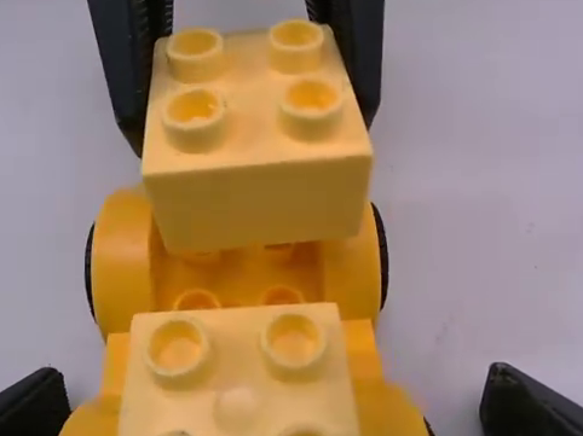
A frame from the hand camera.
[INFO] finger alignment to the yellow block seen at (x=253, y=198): left 0.3 centimeters / up 4.5 centimeters
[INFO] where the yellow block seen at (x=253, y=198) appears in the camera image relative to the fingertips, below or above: above
